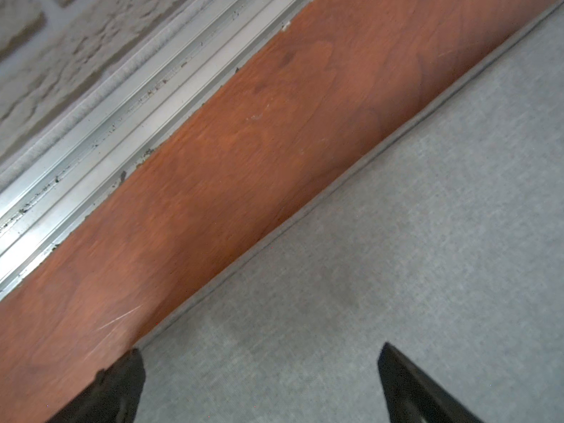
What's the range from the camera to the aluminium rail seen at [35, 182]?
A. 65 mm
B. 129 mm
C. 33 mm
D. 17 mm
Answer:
B
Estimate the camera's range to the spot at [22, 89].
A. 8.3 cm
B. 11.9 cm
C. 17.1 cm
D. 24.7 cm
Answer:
B
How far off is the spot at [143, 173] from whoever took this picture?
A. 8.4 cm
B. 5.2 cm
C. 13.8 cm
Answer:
C
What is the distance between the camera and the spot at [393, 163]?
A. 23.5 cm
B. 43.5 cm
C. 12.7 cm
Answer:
C
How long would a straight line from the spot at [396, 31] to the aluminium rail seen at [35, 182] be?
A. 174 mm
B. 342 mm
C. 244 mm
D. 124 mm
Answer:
C
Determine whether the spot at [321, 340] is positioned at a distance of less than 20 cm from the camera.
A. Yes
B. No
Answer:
A
